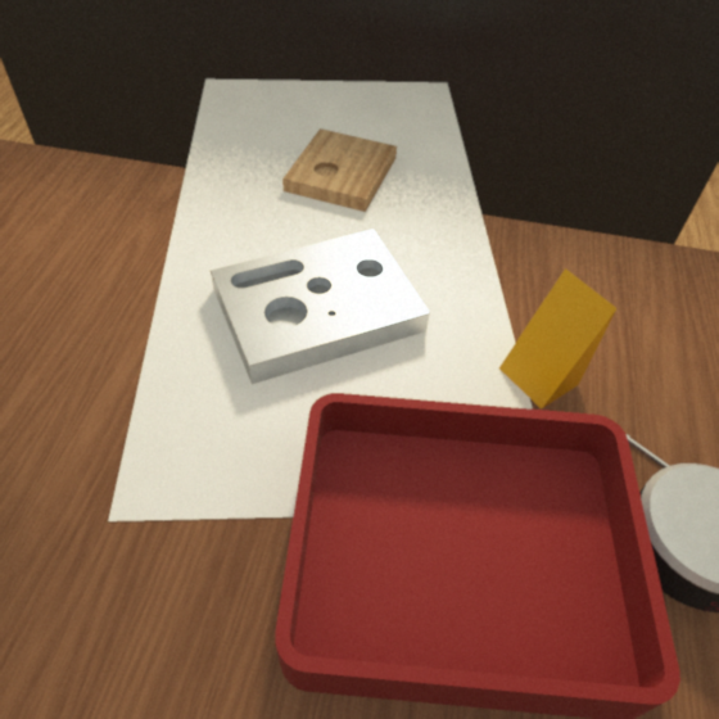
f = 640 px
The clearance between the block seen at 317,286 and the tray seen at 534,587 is 5.7 cm.
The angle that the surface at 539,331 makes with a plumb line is 26 deg.
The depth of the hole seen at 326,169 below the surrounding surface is 0.6 cm.
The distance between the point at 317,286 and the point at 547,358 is 19.1 cm.
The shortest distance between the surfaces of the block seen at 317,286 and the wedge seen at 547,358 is 6.4 cm.
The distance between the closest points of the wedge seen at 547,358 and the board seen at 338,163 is 21.2 cm.
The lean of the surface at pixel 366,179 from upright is 90 deg.
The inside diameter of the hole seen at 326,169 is 2.4 cm.
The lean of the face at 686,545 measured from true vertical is 90 deg.
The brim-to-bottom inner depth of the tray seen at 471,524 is 3.4 cm.
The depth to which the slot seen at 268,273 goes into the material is 1.1 cm.
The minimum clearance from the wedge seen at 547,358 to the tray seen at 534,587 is 3.1 cm.
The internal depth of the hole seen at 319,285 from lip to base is 1.0 cm.
